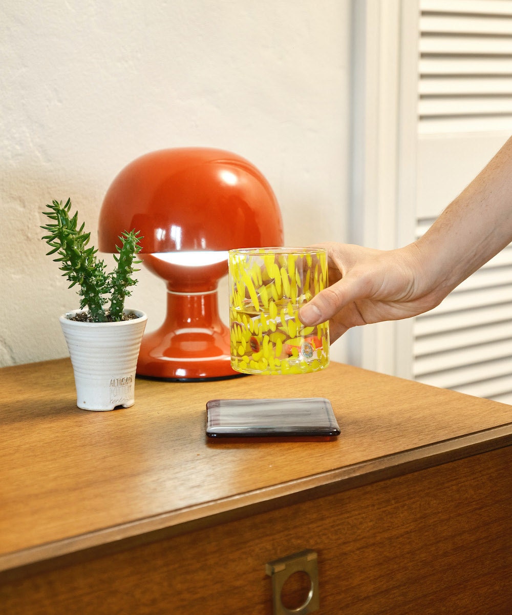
Distance from the potted cactus located at (x=98, y=311) to the white ceramic planter located at (x=104, y=360)? Report lengths in inches. Reply in plain English.
The potted cactus located at (x=98, y=311) lies at a distance from the white ceramic planter located at (x=104, y=360) of about 1.8 inches.
How long is the potted cactus located at (x=98, y=311) from one end to the other? Report lengths in inches. Reply in plain English.
The object referred to as the potted cactus located at (x=98, y=311) is roughly 7.3 inches long.
Determine the physical width of the cactus plant located at (x=90, y=265). Report lengths in inches. Reply in plain English.
Width-wise, the cactus plant located at (x=90, y=265) comes in at 2.9 inches.
Tell me how wide the white ceramic planter located at (x=104, y=360) is. Report lengths in inches. Reply in plain English.
To fit around the white ceramic planter located at (x=104, y=360), the fingers should spread 3.0 inches.
Would you mind estimating how wide the yellow glass tumbler located at (x=276, y=310) is? Report lengths in inches. Reply in plain English.
A grasp on the yellow glass tumbler located at (x=276, y=310) requires a jaw opening of about 3.1 inches.
